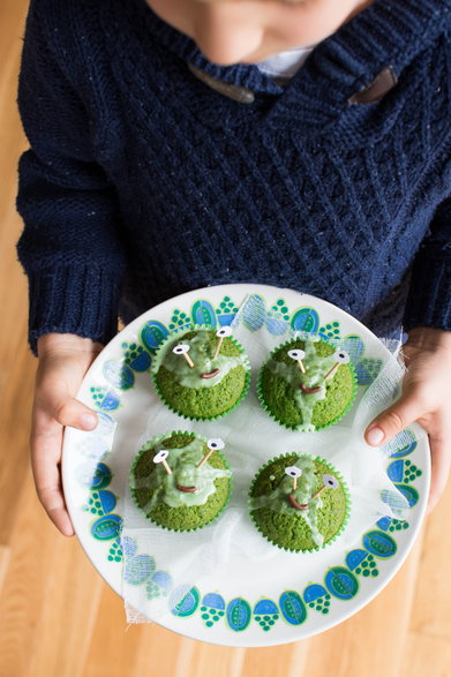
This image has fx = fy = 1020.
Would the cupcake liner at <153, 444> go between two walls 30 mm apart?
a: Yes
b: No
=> b: No
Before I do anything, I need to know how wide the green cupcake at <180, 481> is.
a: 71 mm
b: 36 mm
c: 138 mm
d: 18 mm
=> a: 71 mm
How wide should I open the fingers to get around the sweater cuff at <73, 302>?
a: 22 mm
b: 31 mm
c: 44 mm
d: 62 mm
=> d: 62 mm
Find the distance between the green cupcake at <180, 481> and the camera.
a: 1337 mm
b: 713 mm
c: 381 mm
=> b: 713 mm
